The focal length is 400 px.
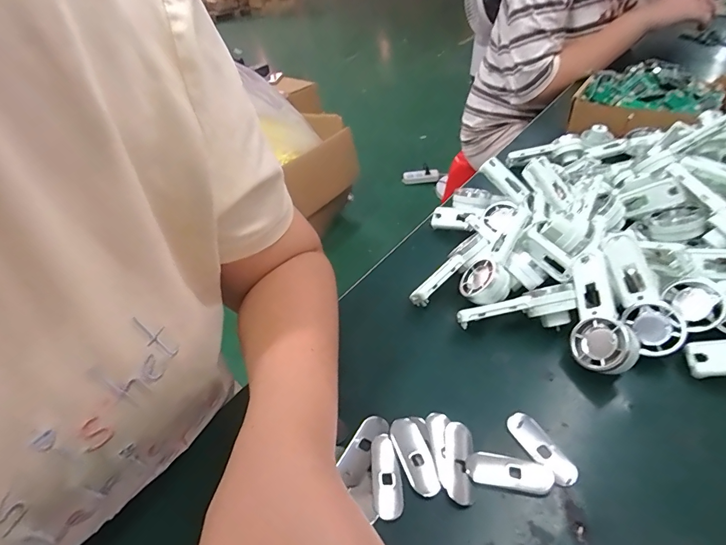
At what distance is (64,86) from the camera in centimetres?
16.4

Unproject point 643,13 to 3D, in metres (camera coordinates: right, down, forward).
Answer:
(0.531, -0.489, 0.751)

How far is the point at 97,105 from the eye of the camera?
0.171m

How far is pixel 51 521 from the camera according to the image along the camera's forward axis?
0.188 metres

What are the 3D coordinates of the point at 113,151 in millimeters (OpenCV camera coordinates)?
(-111, -54, 179)

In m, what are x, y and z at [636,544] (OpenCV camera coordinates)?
(0.150, 0.149, 0.220)

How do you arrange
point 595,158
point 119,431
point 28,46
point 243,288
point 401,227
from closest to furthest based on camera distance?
point 28,46
point 119,431
point 243,288
point 595,158
point 401,227

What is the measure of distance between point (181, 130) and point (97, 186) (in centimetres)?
4.9

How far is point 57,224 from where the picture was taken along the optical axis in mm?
169

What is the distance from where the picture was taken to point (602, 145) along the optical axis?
51.7cm

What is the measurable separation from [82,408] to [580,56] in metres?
1.122

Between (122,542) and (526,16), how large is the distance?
2.990 feet

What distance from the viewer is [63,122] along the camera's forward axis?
0.546 ft

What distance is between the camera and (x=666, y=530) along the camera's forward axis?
8.80 inches

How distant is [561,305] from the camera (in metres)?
0.314

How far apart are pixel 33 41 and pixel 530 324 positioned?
1.166ft

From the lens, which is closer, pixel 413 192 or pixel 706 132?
pixel 706 132

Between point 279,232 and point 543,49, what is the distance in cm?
71.5

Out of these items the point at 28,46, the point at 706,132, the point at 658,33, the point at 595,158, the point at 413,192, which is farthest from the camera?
the point at 413,192

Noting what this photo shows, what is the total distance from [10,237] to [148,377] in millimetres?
86

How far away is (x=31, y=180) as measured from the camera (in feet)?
0.528

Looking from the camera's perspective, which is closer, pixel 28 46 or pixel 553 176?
pixel 28 46

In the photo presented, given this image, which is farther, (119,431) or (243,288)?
(243,288)
